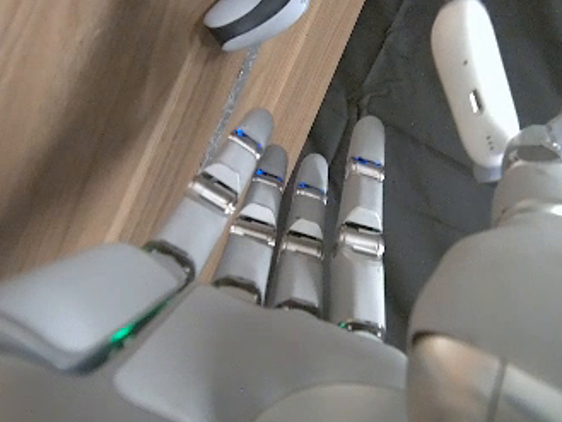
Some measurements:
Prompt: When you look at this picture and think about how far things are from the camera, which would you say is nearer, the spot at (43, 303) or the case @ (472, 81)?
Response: spot at (43, 303)

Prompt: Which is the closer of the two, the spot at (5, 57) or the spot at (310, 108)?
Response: spot at (5, 57)

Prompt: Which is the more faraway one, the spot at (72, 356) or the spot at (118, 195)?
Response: spot at (118, 195)

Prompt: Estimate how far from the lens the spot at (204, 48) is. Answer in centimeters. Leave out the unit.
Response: 28.7

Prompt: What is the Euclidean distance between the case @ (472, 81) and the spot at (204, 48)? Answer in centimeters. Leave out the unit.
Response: 21.0

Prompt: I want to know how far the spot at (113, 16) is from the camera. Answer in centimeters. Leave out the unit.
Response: 21.2

